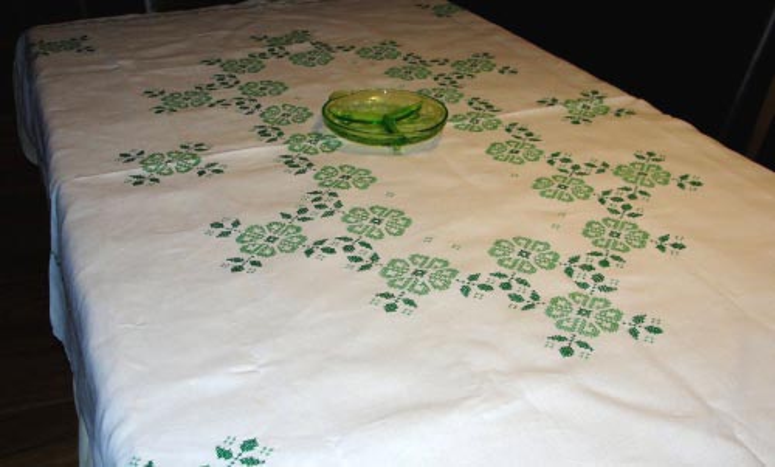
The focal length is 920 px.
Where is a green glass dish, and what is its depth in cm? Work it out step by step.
Pixel: (383, 117)
Opposite edges: (323, 114), (445, 118)
Apparent size = √((445 − 323)² + (118 − 114)²) = 122 px
True size ≈ 18.0 cm
Distance from the camera = focal length × true size ÷ apparent size = 920 × 18.0 ÷ 122 = 135.7 cm
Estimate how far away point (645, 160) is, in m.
1.284
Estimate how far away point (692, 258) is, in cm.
109.3
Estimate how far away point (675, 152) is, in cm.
130.6
